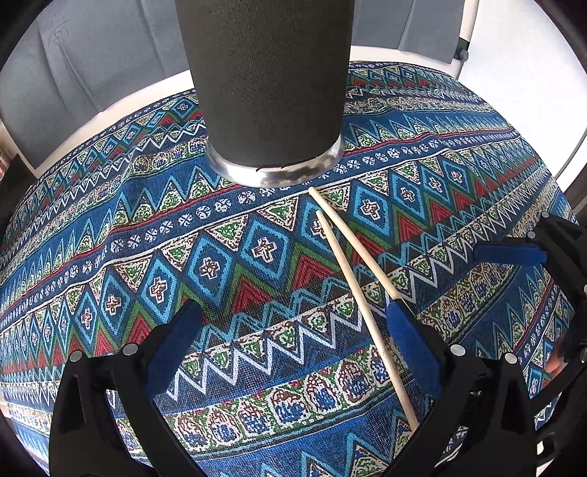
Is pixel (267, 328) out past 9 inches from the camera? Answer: no
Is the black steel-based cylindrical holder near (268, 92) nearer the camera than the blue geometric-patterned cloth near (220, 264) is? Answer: yes
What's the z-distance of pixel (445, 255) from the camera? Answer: 5.0 inches
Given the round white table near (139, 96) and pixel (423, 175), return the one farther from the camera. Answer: the round white table near (139, 96)
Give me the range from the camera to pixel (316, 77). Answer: 3.9 inches
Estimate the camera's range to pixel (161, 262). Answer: 5.0 inches
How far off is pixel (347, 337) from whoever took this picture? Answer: 4.2 inches
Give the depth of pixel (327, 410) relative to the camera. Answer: 3.5 inches
